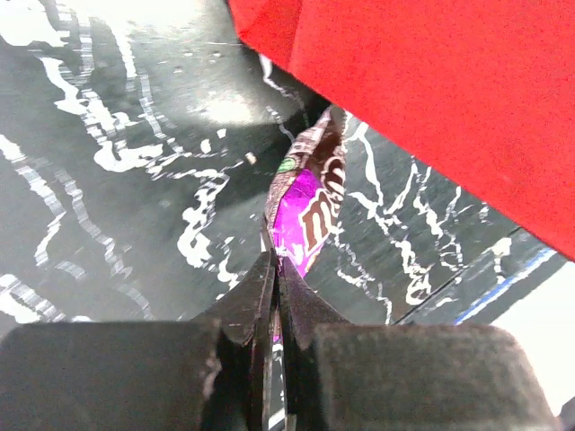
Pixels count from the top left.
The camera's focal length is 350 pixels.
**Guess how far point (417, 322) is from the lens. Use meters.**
Roughly 0.368 m from the viewpoint.

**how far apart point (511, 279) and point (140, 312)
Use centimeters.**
I get 39.6 cm.

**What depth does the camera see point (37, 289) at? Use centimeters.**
I'd estimate 20.0 cm.

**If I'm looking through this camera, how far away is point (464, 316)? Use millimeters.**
It's roughly 396 mm from the lens.

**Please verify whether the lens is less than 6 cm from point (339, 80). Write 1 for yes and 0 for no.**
0

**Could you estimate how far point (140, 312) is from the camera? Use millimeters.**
Depth: 233 mm.

